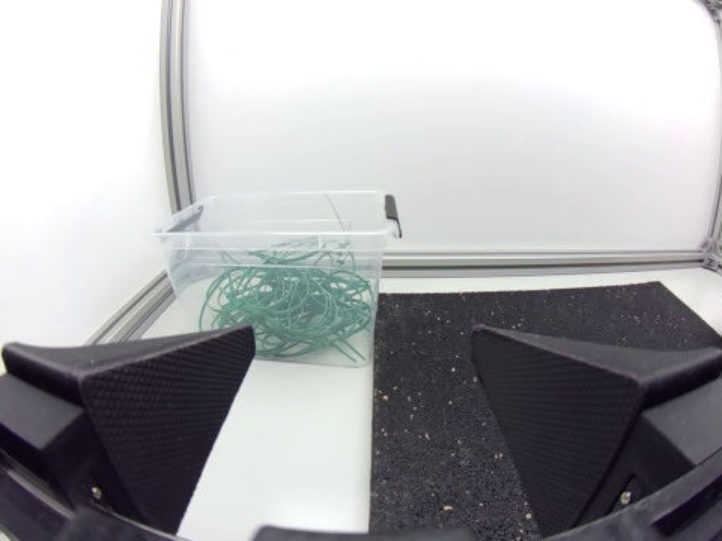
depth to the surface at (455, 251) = 0.628 m.
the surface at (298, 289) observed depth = 0.349 m.
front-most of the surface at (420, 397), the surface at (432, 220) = The surface at (420, 397).
